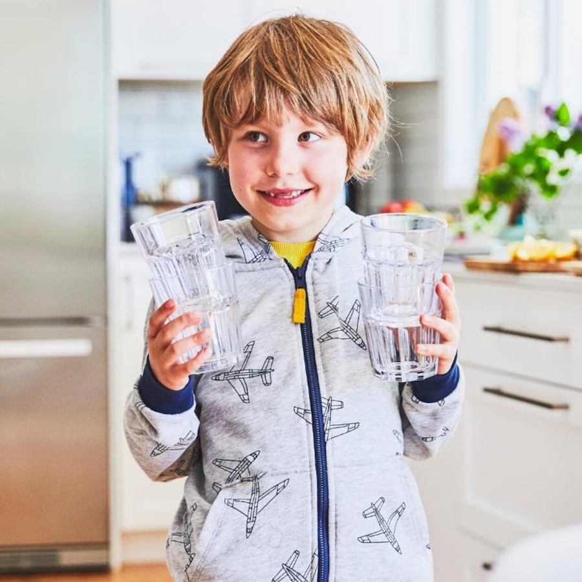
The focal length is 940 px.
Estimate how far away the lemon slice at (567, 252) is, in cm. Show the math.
Edge pixels: (554, 251), (578, 251)
Real size ~ 5.0 cm
Size in pixels = 578 - 554 = 24 px
Depth = focal length * real size / size in pixels = 940 * 5.0 / 24 = 195.8 cm
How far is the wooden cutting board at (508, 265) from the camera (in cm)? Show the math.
Edge pixels: (463, 263), (564, 268)
Real size ~ 20.9 cm
Size in pixels = sqrt((564 - 463)**2 + (268 - 263)**2) = 101 px
Depth = focal length * real size / size in pixels = 940 * 20.9 / 101 = 194.5 cm
